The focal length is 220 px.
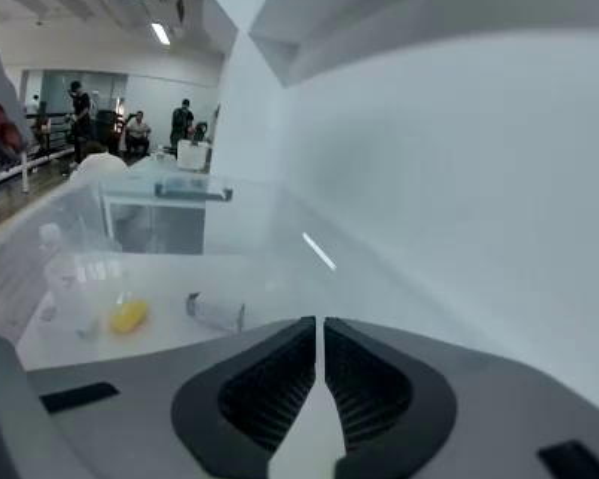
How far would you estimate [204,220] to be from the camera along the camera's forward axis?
52.5cm

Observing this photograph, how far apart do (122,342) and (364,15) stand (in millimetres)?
756

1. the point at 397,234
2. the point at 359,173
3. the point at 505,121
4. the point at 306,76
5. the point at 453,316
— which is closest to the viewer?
the point at 505,121

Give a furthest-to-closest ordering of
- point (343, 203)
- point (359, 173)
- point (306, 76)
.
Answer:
point (306, 76) → point (343, 203) → point (359, 173)

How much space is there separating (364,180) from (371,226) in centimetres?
6.9

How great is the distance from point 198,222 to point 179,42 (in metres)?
5.960

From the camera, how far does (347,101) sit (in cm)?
34.0

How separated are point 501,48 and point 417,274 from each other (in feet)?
0.818

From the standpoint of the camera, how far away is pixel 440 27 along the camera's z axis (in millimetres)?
167

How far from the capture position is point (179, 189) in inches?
18.14

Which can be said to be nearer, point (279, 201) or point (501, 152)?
point (501, 152)

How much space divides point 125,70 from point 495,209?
6.687 m

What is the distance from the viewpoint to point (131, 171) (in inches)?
15.65

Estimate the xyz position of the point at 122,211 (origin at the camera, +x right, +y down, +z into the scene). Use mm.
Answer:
(-378, -51, 419)

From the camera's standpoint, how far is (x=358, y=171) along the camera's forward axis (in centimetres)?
32.4

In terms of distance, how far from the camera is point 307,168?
0.480m

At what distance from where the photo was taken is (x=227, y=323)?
1.489 feet

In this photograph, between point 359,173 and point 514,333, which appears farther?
point 359,173

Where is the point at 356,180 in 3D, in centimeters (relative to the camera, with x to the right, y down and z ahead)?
(8.7, -8.9, 32.7)

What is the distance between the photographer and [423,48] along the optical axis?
19.4 cm

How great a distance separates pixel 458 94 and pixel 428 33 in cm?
10.6

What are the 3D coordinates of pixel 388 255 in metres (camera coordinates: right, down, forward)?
(0.112, 0.021, 0.275)

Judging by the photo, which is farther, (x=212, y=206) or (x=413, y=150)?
(x=212, y=206)
